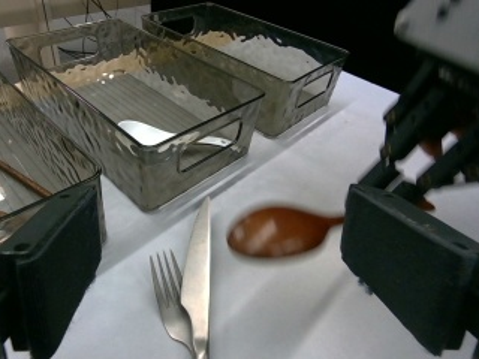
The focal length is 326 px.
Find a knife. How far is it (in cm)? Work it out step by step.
Pixel: (198, 275)
Edge pixels: (183, 278), (208, 278)
Size in the image = 208 − 183 = 25 px
True size ≈ 1.9 cm
Distance from the camera = focal length × true size / size in the image = 326 × 1.9 / 25 = 24.8 cm
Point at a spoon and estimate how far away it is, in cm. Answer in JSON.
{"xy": [280, 229], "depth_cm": 19.1}
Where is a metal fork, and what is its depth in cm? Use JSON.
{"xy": [171, 298], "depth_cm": 23.1}
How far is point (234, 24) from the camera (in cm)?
54.0
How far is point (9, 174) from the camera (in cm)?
31.2
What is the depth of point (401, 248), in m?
0.077
